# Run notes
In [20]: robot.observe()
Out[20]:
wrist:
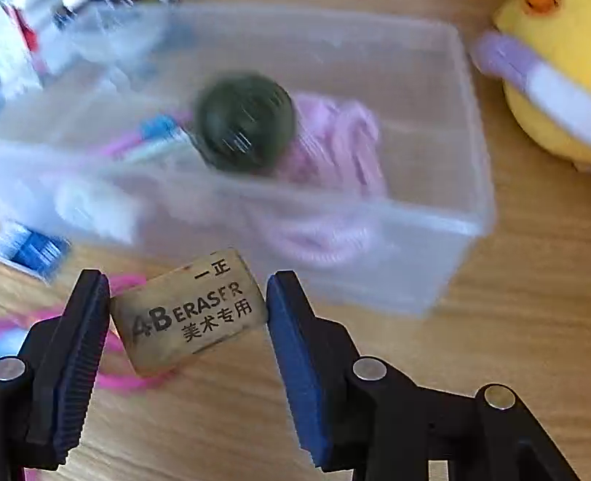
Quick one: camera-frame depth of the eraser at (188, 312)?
Looks like 0.117 metres.

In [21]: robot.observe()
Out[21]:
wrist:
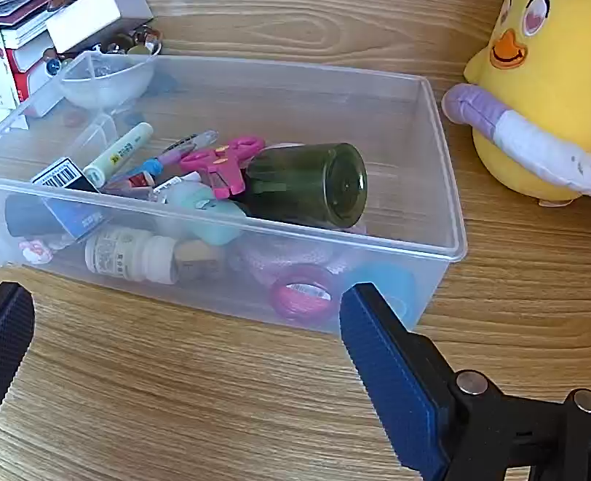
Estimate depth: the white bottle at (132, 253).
About 0.209 metres from the camera.

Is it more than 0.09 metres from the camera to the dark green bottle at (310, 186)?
yes

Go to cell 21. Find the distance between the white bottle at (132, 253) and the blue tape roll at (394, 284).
About 0.124 metres, straight-line.

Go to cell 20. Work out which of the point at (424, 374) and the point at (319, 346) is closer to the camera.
The point at (319, 346) is closest.

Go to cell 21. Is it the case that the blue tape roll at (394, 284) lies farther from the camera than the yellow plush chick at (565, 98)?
no

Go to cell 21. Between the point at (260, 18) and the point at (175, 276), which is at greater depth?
The point at (260, 18) is the more distant one.

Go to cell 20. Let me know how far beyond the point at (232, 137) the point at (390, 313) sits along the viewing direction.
Estimated 0.051 metres.

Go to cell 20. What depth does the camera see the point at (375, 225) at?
About 0.163 metres from the camera.

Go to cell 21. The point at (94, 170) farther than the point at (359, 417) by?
0.043 metres.

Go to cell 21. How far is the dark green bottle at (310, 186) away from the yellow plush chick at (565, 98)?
Around 0.170 metres.

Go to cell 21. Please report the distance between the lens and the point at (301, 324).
Estimated at 0.230 metres.

